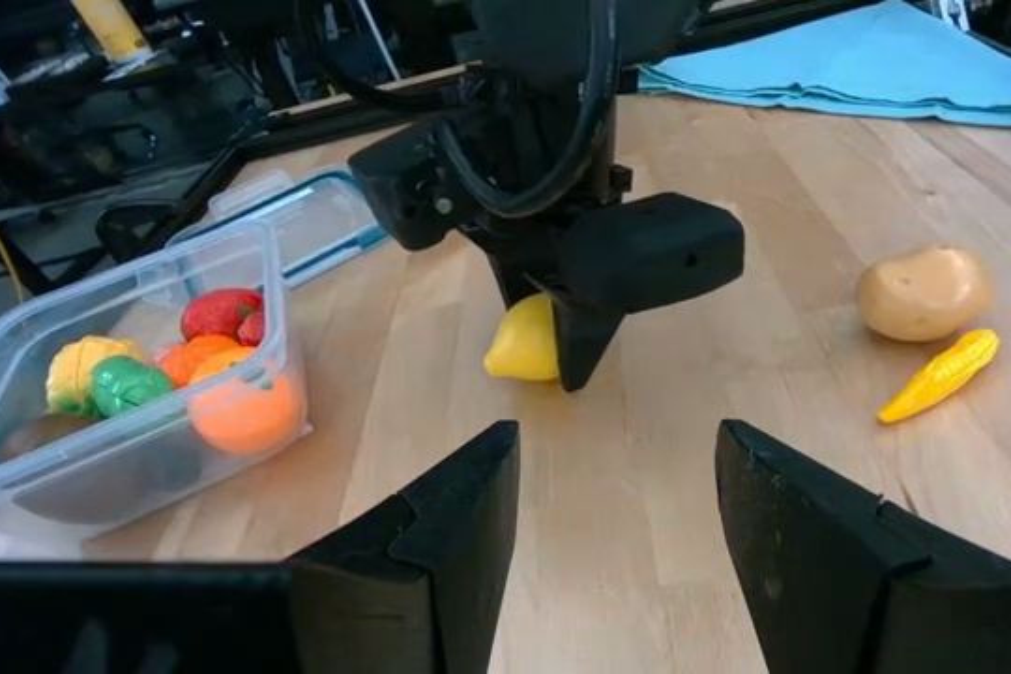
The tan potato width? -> It's about 3.9 cm across.
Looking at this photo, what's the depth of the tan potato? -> Roughly 26.5 cm from the viewpoint.
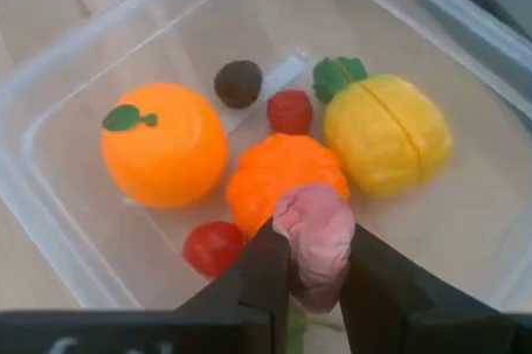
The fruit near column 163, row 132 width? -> It's about 4.8 cm across.
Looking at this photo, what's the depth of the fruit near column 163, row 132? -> Roughly 14.7 cm from the viewpoint.
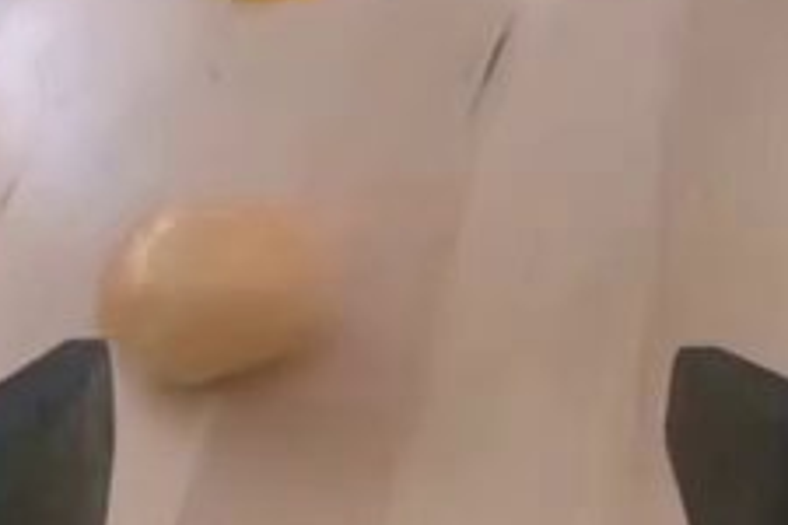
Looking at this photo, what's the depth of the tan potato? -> Roughly 26.5 cm from the viewpoint.
